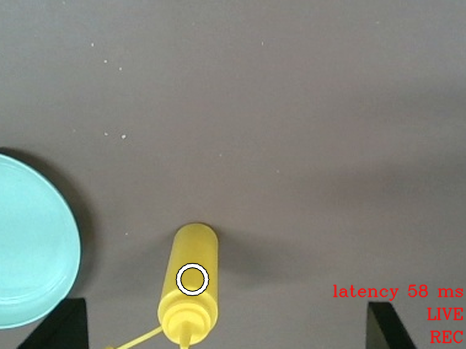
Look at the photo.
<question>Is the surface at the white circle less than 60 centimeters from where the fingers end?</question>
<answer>Yes.</answer>
